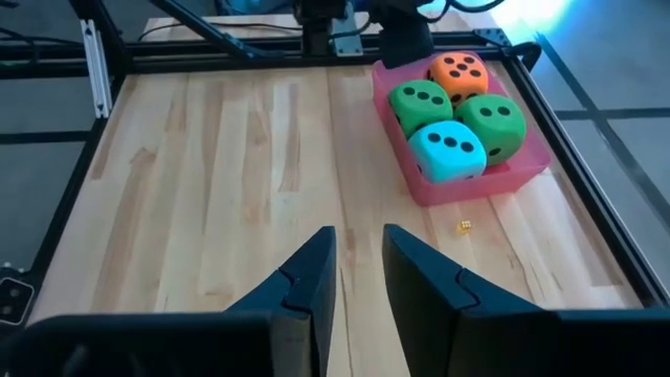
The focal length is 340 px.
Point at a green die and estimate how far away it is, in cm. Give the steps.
Pixel: (489, 113)
Edges: (476, 97), (515, 152)
Apparent size = sqrt((515 - 476)^2 + (152 - 97)^2) = 67 px
Real size: about 9.6 cm
Distance = focal length * real size / apparent size = 340 * 9.6 / 67 = 48.7 cm
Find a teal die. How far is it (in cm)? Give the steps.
Pixel: (447, 148)
Edges: (415, 157), (481, 144)
Apparent size = sqrt((481 - 415)^2 + (157 - 144)^2) = 67 px
Real size: about 8.6 cm
Distance = focal length * real size / apparent size = 340 * 8.6 / 67 = 43.6 cm
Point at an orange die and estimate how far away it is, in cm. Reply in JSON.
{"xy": [456, 71], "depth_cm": 52.0}
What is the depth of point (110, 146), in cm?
53.2
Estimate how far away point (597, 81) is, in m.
1.935
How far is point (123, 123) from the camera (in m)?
0.560
